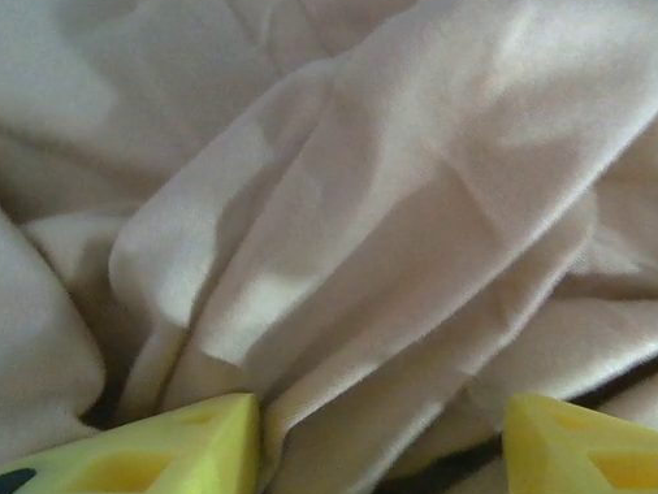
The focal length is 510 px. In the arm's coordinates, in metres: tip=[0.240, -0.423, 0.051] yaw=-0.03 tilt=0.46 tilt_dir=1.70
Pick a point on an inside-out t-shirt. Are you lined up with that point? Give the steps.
Inside-out t-shirt: pixel (407, 178)
Where the gripper would land: (381, 422)
Offset right in the image ~ 0.005 m
Offset up in the image ~ 0.043 m
Image right, in the arm's axes = (cos(yaw), sin(yaw)) = (cos(-0.03), sin(-0.03)) = (1.000, -0.030)
Image up, in the arm's axes = (-sin(yaw), cos(yaw)) = (0.030, 1.000)
Move = offset right * image right + offset up * image up = 0.005 * (1.000, -0.030) + 0.043 * (0.030, 1.000) = (0.006, 0.043) m
Goal = tip + move = (0.240, -0.423) + (0.006, 0.043) = (0.246, -0.380) m
Distance to move = sqrt(0.006**2 + 0.043**2) = 0.043 m
Lined up (within 0.02 m)? 0.043 >= 0.02, so no
